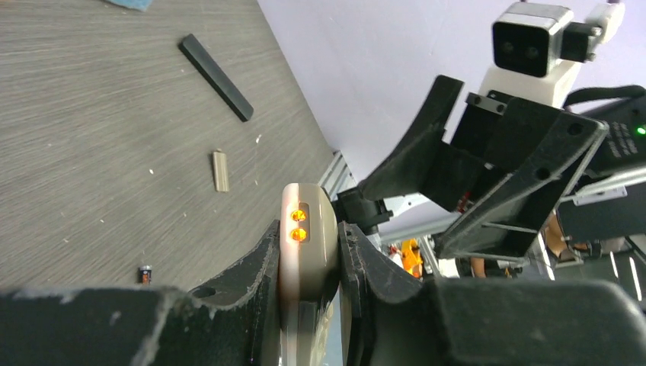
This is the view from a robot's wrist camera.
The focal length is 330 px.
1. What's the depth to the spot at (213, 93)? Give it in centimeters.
The depth is 50.7 cm.
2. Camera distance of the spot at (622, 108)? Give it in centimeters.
Approximately 24.7 cm.
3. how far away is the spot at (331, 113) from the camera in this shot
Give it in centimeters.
I'd say 85.3 cm.
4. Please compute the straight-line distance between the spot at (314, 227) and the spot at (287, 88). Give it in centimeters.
Estimated: 68.5 cm.
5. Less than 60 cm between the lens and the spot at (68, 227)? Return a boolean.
true
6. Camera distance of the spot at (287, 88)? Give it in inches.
Roughly 29.6 in from the viewpoint.
